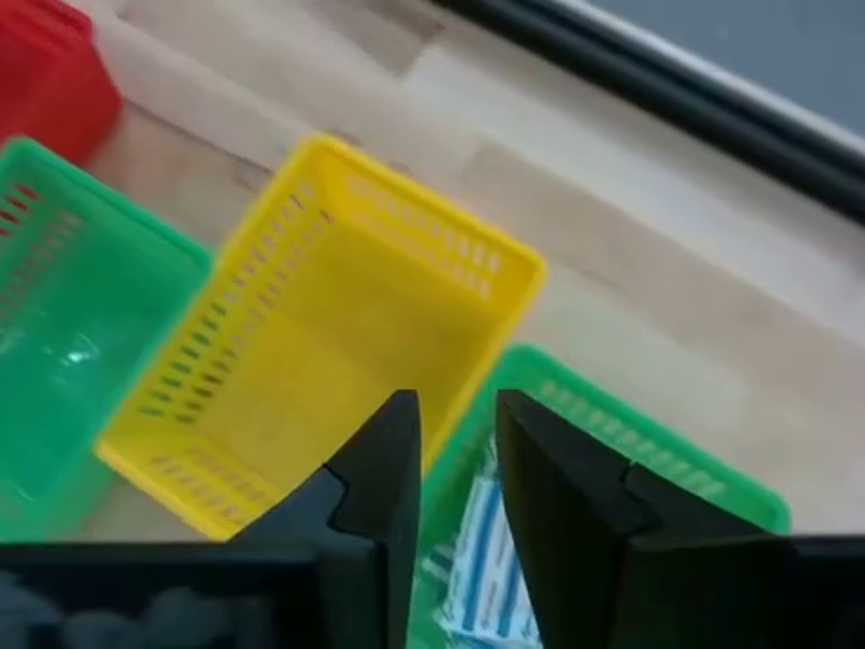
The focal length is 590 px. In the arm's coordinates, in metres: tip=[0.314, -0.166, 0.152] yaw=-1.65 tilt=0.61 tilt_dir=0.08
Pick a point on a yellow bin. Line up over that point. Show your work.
Yellow bin: pixel (364, 300)
Going straight down, the gripper lands at: (479, 452)
Offset right in the picture ~ -0.053 m
Offset up in the picture ~ 0.072 m
Picture right, in the arm's axes = (cos(yaw), sin(yaw)) = (cos(-1.65), sin(-1.65)) = (-0.079, -0.997)
Picture up, in the arm's axes = (-sin(yaw), cos(yaw)) = (0.997, -0.079)
Move = offset right * picture right + offset up * picture up = -0.053 * (-0.079, -0.997) + 0.072 * (0.997, -0.079) = (0.076, 0.047) m
Target = tip + move = (0.314, -0.166) + (0.076, 0.047) = (0.390, -0.119) m
Distance to move = sqrt(0.076**2 + 0.047**2) = 0.089 m
Lined up before moving (within 0.02 m)? 0.089 >= 0.02, so no
